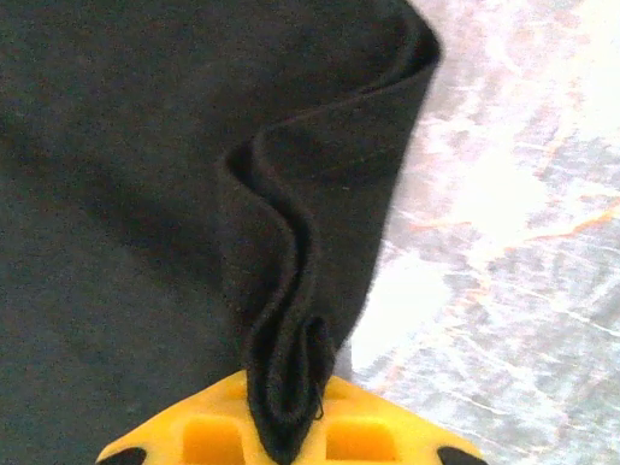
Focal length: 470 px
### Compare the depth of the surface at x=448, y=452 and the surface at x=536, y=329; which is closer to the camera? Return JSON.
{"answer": "surface at x=448, y=452"}

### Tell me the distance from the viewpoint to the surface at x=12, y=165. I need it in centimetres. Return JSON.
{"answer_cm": 13.0}

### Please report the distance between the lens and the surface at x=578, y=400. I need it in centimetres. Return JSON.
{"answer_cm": 14.9}

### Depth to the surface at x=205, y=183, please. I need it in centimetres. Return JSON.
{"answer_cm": 13.0}

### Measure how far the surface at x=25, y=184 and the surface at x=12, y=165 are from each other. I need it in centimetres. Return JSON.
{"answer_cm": 0.6}

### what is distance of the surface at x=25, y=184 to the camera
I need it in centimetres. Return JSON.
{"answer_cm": 13.1}

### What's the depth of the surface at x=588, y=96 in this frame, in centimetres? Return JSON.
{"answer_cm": 12.4}

